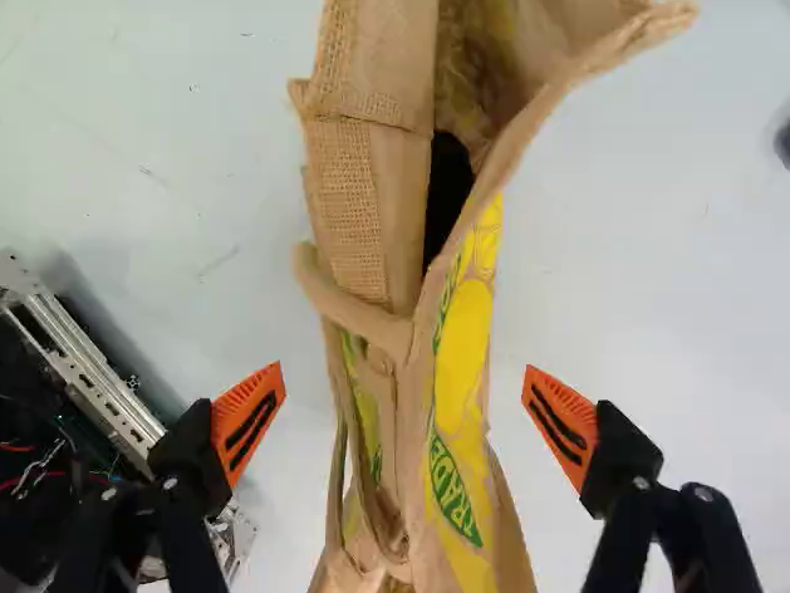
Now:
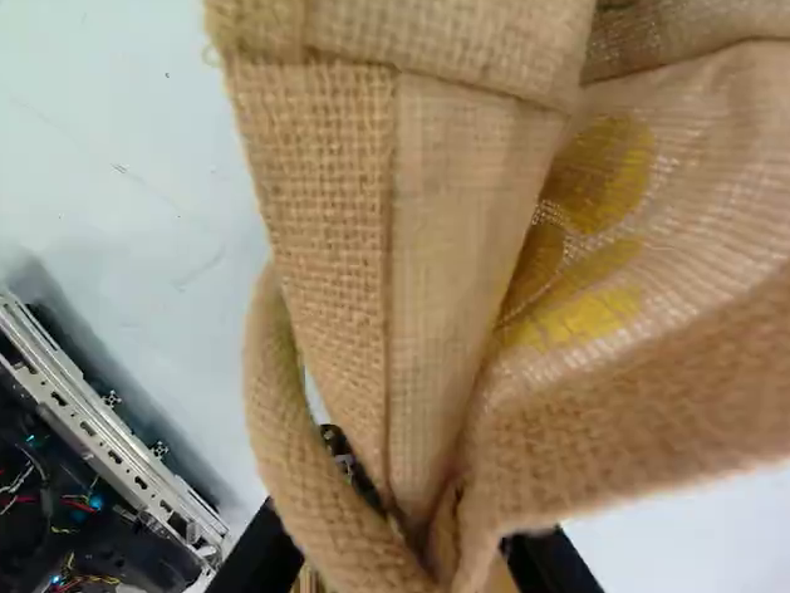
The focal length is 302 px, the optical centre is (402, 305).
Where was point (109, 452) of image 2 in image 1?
[132, 431]
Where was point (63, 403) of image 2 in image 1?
[90, 385]
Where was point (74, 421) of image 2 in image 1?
[100, 401]
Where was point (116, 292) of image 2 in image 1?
[138, 283]
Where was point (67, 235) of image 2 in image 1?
[93, 231]
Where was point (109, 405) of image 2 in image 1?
[131, 388]
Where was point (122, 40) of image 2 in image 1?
[149, 56]
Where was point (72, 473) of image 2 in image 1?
[94, 451]
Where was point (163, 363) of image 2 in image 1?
[180, 350]
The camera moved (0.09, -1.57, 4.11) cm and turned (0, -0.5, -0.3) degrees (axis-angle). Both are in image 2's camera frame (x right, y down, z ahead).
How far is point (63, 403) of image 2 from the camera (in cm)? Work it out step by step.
Match in image 1: (90, 385)
Lens distortion: too large to triangulate
Depth ≈ 36.1 cm
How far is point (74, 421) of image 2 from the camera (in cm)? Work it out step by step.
Match in image 1: (100, 401)
Lens distortion: too large to triangulate
Depth ≈ 36.4 cm
